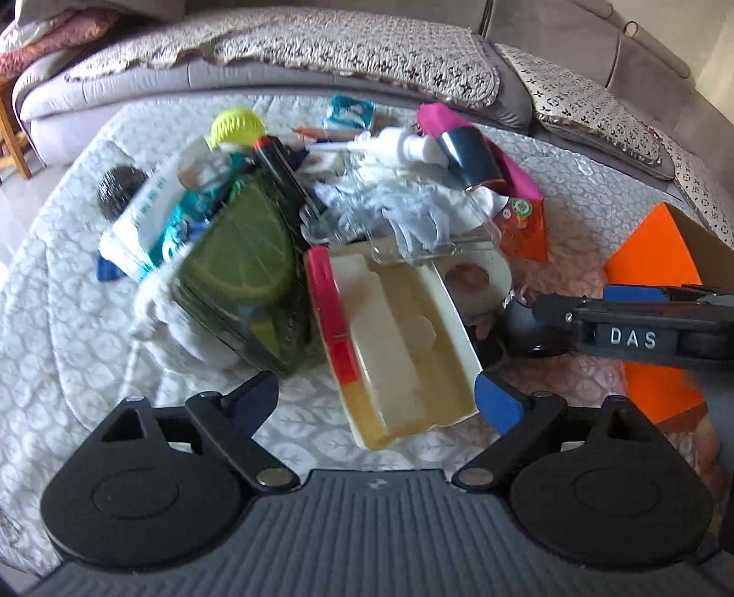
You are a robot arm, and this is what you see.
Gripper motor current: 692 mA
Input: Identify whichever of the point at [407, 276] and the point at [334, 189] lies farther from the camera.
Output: The point at [334, 189]
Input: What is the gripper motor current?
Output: The gripper motor current is 692 mA.
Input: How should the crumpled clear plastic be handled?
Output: Pinch it gently and lift slowly, since it may snag on the items around it.
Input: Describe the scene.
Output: A pile of mixed household items sits on a pale, leaf-patterned quilted cover, with a gripper in the foreground. A grey sofa draped with patterned covers is behind it, and an orange box stands at the right.
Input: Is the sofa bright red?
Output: No, it's grey.
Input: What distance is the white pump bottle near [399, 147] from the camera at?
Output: About 22.6 cm
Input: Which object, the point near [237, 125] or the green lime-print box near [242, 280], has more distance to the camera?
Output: The point near [237, 125]
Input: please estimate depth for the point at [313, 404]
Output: About 19.5 cm
